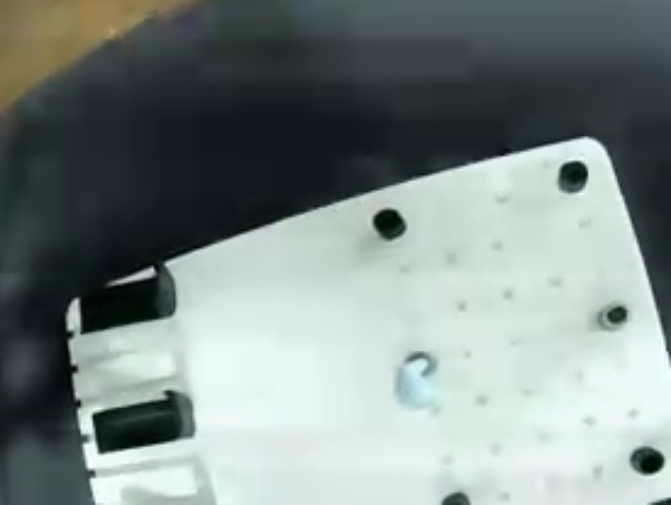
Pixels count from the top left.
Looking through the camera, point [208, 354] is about 24.0 cm away.
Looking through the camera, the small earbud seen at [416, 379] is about 19.4 cm away.
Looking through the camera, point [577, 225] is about 19.9 cm away.
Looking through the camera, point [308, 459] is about 21.2 cm away.
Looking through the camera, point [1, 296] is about 32.3 cm away.
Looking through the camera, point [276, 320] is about 23.2 cm away.
